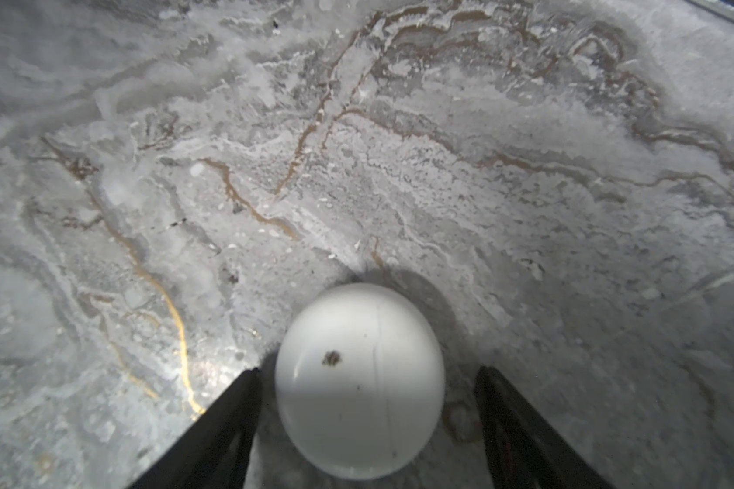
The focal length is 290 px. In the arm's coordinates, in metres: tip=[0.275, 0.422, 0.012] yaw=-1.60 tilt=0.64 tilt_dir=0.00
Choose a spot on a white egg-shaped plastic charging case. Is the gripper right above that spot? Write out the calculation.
White egg-shaped plastic charging case: pixel (358, 383)
Going straight down, the gripper lands at: (365, 386)
Gap right in the image ≈ -0.001 m
Gap up in the image ≈ 0.006 m
Image right, in the arm's axes = (cos(yaw), sin(yaw)) = (cos(-1.60), sin(-1.60)) = (-0.029, -1.000)
Image up, in the arm's axes = (-sin(yaw), cos(yaw)) = (1.000, -0.029)
Move = gap right × image right + gap up × image up = -0.001 × (-0.029, -1.000) + 0.006 × (1.000, -0.029) = (0.006, 0.001) m
New position = tip + move = (0.275, 0.422) + (0.006, 0.001) = (0.281, 0.423) m
Distance to move = √(0.006² + 0.001²) = 0.006 m
Lined up (within 0.02 m)? 0.006 < 0.02, so yes
